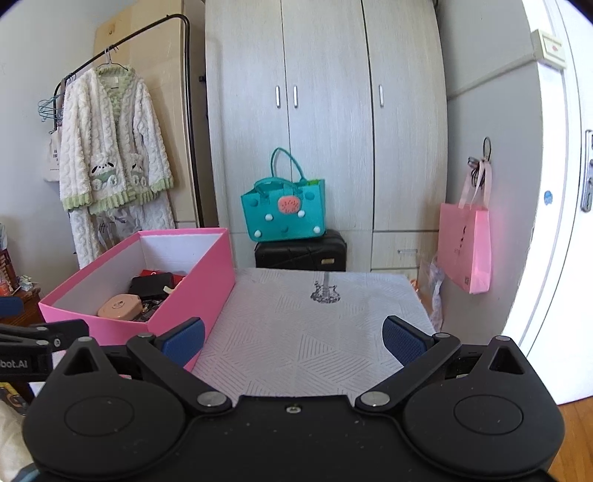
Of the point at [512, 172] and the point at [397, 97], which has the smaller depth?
The point at [512, 172].

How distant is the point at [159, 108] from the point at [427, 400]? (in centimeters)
155.5 cm.

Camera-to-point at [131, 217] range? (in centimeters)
139.2 cm.

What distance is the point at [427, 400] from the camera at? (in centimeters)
5.3 cm.

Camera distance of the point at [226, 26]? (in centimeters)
89.7 cm.

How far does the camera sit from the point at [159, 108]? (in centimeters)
116.6 cm.

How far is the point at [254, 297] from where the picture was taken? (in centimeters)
48.7 cm.

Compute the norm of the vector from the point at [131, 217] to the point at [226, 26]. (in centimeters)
114.4 cm.

